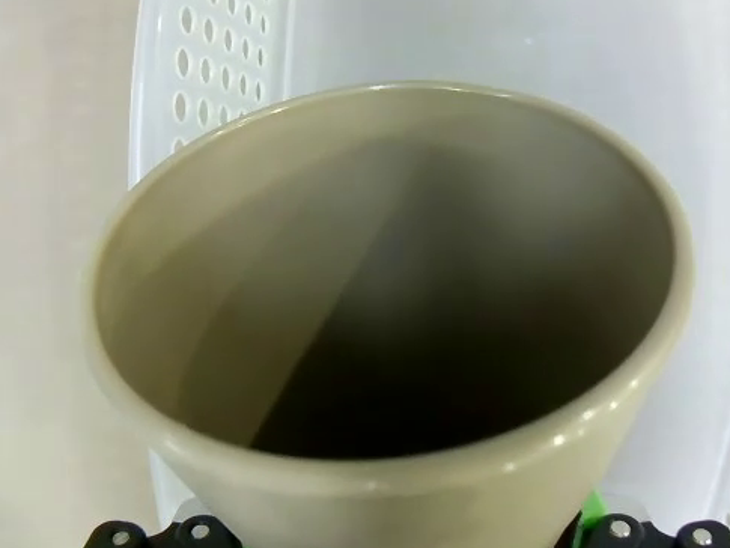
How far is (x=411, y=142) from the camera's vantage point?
11.0 cm

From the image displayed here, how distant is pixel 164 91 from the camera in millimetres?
122

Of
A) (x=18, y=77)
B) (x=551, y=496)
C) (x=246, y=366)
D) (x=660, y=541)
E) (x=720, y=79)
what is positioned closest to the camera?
(x=551, y=496)

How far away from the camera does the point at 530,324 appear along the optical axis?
0.120m

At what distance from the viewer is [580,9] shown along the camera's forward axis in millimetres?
180

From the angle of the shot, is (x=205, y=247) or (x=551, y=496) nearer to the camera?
(x=551, y=496)

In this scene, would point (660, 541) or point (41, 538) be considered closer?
point (660, 541)

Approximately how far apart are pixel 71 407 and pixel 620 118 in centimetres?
25.8

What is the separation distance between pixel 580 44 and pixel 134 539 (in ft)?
0.672

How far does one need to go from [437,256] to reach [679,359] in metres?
0.127

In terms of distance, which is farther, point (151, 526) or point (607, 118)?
point (151, 526)

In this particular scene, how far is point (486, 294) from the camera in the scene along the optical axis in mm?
124

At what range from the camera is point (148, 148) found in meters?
0.122

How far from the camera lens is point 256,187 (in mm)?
108

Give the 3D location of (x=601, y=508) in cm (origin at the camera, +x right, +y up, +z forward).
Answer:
(4.7, -4.7, 9.6)

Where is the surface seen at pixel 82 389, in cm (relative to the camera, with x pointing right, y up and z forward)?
(-12.6, -5.0, 21.7)

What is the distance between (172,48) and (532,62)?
12.7 cm

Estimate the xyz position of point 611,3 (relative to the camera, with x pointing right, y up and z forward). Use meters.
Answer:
(0.093, 0.105, 0.178)

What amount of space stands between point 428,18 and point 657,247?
146 millimetres

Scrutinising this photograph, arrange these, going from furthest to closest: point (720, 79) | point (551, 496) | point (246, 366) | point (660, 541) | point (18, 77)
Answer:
point (18, 77) > point (720, 79) > point (246, 366) > point (660, 541) > point (551, 496)

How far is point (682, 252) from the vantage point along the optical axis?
0.214ft

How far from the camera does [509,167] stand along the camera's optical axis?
0.105 meters
